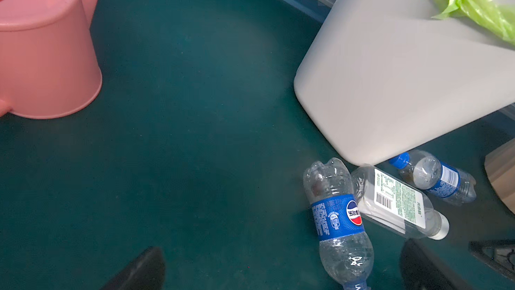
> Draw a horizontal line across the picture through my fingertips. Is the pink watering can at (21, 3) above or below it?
above
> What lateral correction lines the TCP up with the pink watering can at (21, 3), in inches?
7.1 inches to the left
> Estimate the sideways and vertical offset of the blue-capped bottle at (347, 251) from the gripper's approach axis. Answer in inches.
3.0 inches to the right, 5.8 inches down
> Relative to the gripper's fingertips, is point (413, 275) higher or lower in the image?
lower
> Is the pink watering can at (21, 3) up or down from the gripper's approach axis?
up
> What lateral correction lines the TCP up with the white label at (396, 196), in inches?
6.8 inches to the right
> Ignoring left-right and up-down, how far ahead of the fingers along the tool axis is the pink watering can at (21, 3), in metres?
0.125 metres
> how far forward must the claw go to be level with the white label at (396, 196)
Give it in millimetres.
194 millimetres
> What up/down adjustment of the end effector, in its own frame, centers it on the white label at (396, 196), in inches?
6.1 inches down
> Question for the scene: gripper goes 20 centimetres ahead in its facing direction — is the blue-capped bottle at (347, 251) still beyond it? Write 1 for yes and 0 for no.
0
